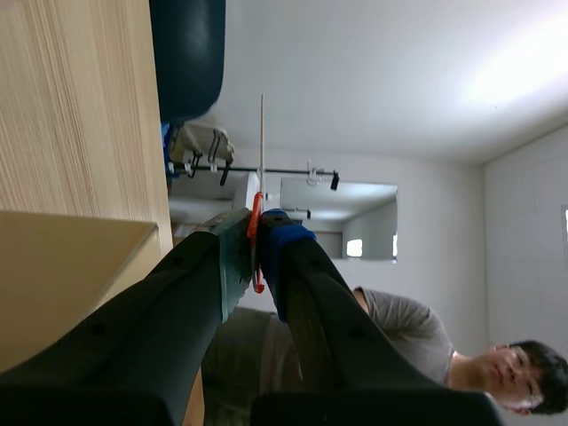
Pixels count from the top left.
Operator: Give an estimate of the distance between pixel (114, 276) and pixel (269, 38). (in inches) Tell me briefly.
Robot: Pixel (269, 38) lies at a distance from pixel (114, 276) of about 53.6 inches.
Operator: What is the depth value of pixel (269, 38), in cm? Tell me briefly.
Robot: The range from the camera to pixel (269, 38) is 133.1 centimetres.
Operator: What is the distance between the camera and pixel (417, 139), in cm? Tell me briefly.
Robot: Relative to the camera, pixel (417, 139) sits at a depth of 214.6 centimetres.
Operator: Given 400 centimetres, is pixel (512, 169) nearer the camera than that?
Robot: Yes
